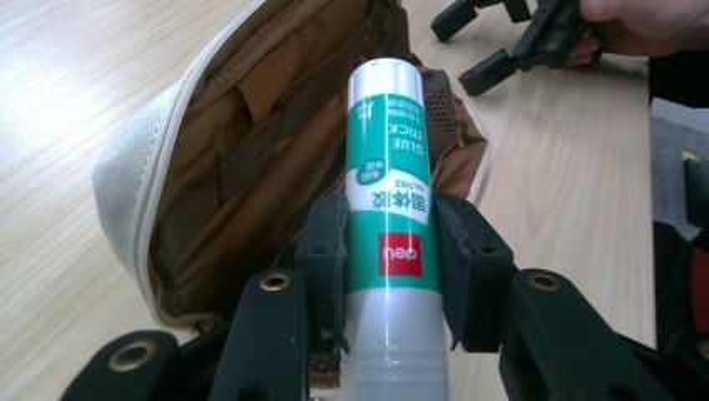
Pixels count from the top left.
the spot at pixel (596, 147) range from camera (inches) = 10.8
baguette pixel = Not found.
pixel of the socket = Not in view.
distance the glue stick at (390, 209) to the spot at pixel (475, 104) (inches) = 9.0
